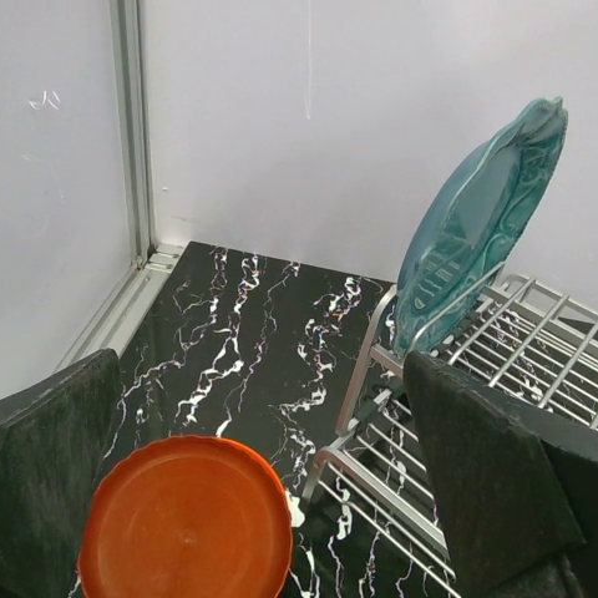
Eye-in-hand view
Would the teal plate near (474, 223) remain out ahead of the end effector after it moves 10 in forward?
1. No
2. Yes
1
Find the left/right offset of the teal plate near (474, 223) relative to the tips of the gripper.
1. 6.1 in right
2. 6.1 in left
1
Compute the distance along the gripper's forward axis from the finger tips to the orange plate near (188, 520).
1. 1.2 in
2. 1.9 in
2
For alignment with the orange plate near (188, 520), is a rightward move of the end effector required?
1. No
2. Yes
1
